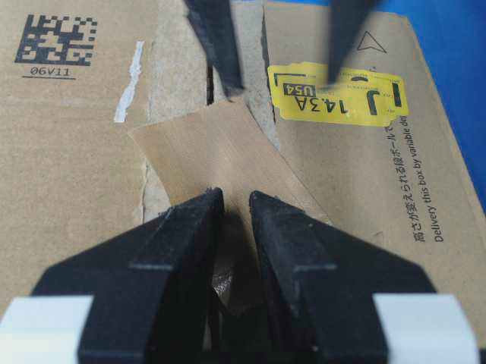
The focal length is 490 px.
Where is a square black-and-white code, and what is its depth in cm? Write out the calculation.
Position in the image: (57, 38)
Edges: (21, 38), (95, 41)
Apparent size = √((95 − 21)² + (41 − 38)²) = 74 px
Physical size ≈ 3.1 cm
Depth = focal length × physical size / apparent size = 490 × 3.1 / 74 = 20.5 cm
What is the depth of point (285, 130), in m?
0.20
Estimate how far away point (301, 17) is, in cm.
23.2
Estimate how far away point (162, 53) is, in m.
0.21
